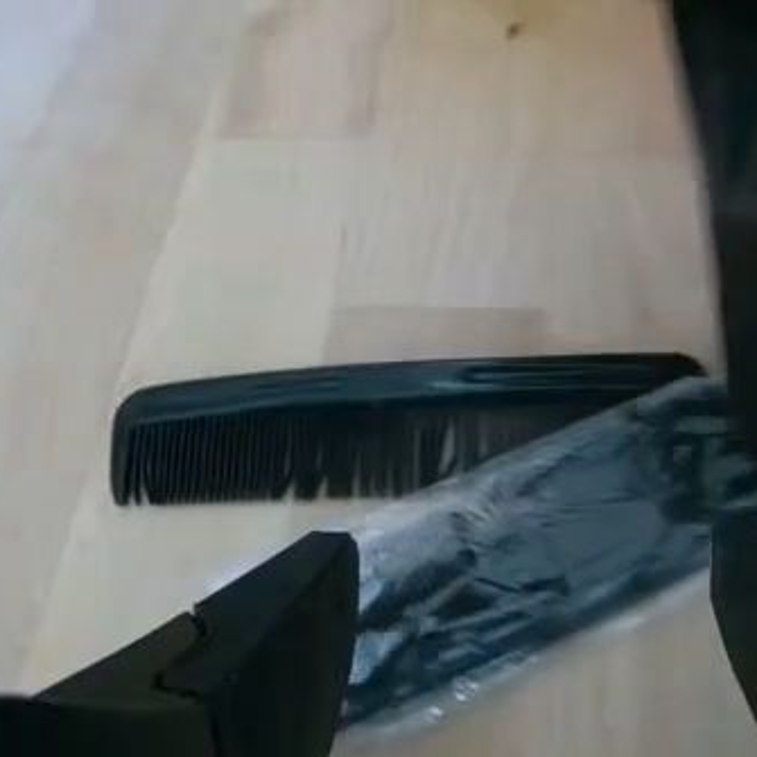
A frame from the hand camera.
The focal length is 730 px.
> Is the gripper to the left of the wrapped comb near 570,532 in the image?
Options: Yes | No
Yes
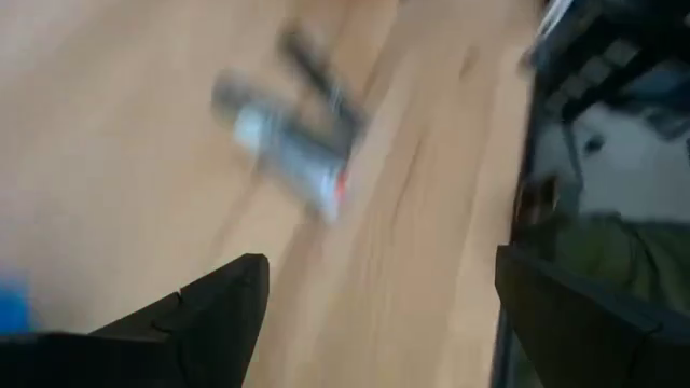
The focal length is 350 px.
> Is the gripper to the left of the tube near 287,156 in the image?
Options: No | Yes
No
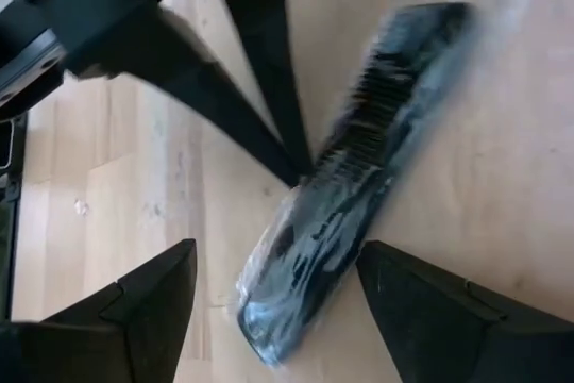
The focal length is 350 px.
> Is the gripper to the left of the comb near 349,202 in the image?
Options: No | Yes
Yes
